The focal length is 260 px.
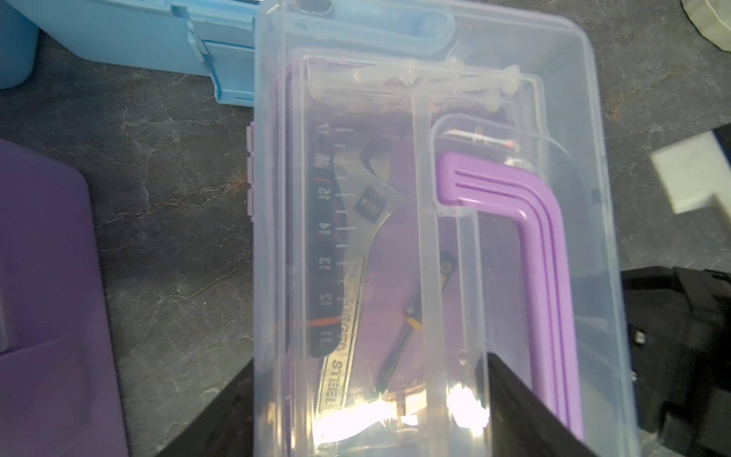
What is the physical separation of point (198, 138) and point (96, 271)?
0.108 metres

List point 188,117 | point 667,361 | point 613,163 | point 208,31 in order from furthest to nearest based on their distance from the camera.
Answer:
point 613,163 > point 188,117 > point 208,31 > point 667,361

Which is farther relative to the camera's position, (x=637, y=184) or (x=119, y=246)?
(x=637, y=184)

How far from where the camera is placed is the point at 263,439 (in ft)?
0.261

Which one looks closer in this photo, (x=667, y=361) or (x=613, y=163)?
(x=667, y=361)

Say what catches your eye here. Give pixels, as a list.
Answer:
- purple toolbox [513,99]

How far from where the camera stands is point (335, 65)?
9.7 centimetres

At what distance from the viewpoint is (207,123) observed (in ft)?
0.643

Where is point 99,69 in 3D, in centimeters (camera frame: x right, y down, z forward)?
(-19.5, -10.6, 18.6)

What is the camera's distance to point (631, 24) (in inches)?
11.74

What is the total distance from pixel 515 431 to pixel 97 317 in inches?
9.27

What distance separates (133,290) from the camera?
17.6 centimetres

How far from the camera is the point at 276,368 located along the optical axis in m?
0.090

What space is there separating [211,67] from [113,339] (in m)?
0.183

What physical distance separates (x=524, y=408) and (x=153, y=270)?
0.730 ft

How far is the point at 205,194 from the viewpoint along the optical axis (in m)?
0.191

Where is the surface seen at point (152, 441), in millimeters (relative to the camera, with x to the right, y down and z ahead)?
(-142, 134, 169)

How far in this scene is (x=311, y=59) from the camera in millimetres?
96
